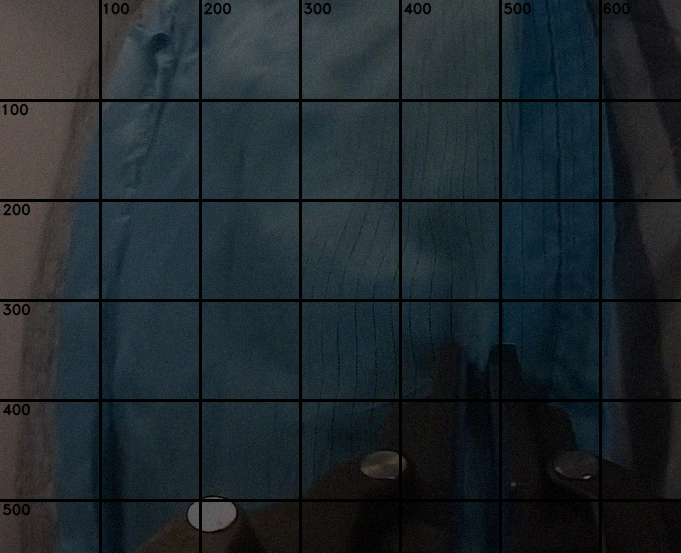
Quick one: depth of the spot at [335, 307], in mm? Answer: approx. 183 millimetres
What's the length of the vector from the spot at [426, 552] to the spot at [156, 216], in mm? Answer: approx. 284 millimetres
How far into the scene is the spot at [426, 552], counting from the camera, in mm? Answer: approx. 70 millimetres
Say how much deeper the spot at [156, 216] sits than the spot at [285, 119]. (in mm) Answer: approx. 80 millimetres
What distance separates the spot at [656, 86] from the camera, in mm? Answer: approx. 115 millimetres
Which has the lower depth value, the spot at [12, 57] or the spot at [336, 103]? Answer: the spot at [336, 103]
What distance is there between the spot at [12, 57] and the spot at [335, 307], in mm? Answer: approx. 816 millimetres
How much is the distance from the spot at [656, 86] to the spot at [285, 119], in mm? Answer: approx. 161 millimetres
